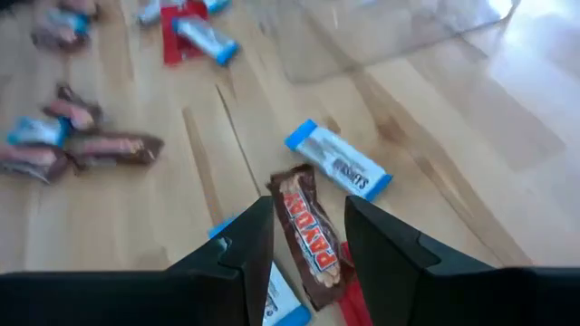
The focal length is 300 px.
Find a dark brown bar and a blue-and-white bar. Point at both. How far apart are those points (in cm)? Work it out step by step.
Dark brown bar: pixel (308, 230), depth ≈ 21.0 cm
Blue-and-white bar: pixel (338, 160), depth ≈ 23.0 cm
Gap in the image plane ≈ 5.5 cm
Depth gap = 23.0 - 21.0 = 2.0 cm
Straight-line distance = √(gap in the image plane² + depth gap²) = √(5.5² + 2.0²) = 5.9 cm
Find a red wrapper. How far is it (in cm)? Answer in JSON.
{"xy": [352, 303], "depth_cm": 19.2}
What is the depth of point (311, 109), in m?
0.27
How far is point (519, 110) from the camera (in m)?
0.23
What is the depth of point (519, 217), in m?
0.20
